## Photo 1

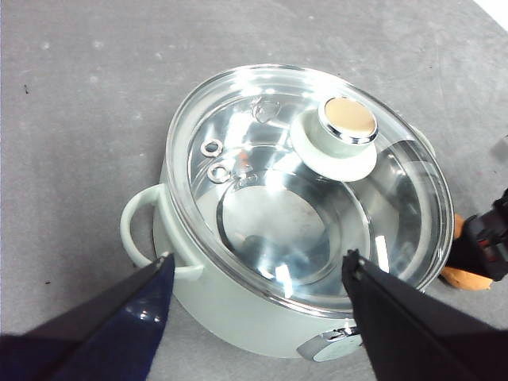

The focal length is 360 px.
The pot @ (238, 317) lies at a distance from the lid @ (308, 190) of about 19.5 centimeters.
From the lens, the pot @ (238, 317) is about 26.1 centimeters away.
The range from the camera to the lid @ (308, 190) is 41.7 centimeters.
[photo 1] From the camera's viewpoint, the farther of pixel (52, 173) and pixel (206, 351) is pixel (52, 173).
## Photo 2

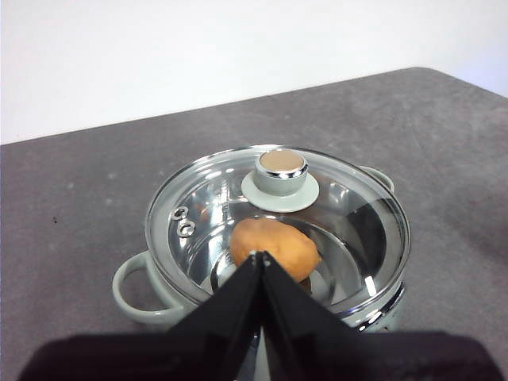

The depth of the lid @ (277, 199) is 30.3 centimeters.
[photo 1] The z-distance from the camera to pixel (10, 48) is 46.3 centimeters.
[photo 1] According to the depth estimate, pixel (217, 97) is 31.0 centimeters from the camera.
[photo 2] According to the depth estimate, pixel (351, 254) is 40.5 centimeters from the camera.
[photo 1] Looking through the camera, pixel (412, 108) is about 61.6 centimeters away.
